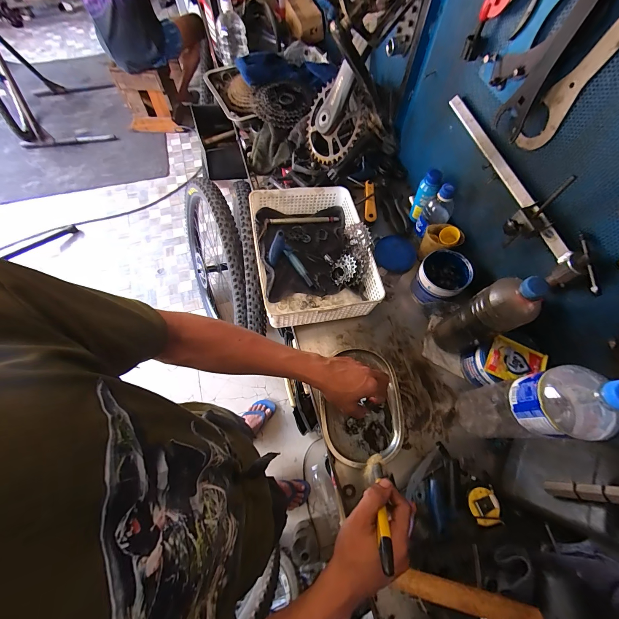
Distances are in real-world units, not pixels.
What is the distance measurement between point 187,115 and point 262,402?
2.024m

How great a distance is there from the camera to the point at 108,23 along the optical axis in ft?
4.954

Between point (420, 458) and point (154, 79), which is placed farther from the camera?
point (154, 79)

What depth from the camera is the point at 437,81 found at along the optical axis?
594mm

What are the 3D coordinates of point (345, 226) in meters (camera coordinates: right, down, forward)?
(0.092, -0.211, 0.728)

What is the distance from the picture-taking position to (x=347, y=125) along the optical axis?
0.514m

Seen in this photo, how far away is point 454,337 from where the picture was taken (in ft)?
1.812

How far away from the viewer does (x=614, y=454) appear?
416 millimetres

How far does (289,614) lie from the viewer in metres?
0.328

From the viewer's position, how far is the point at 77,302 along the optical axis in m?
0.268

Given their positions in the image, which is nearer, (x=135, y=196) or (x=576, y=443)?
(x=576, y=443)

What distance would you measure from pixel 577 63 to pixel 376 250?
42.7cm

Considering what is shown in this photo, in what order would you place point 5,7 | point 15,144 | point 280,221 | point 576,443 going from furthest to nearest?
1. point 15,144
2. point 5,7
3. point 280,221
4. point 576,443

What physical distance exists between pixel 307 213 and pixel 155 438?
2.073 ft

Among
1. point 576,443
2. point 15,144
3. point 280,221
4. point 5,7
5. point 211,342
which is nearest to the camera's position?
point 211,342

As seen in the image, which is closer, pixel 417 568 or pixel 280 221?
pixel 417 568

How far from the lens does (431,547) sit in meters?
0.451

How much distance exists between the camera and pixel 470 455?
543 millimetres

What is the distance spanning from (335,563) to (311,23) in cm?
147.6

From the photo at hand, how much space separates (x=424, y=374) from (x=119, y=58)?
7.537 feet

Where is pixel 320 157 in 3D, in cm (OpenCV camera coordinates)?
(2.1, -30.0, 56.6)

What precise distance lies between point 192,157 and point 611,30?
2191 millimetres

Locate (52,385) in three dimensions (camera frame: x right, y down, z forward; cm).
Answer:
(-17.7, 5.2, 19.8)
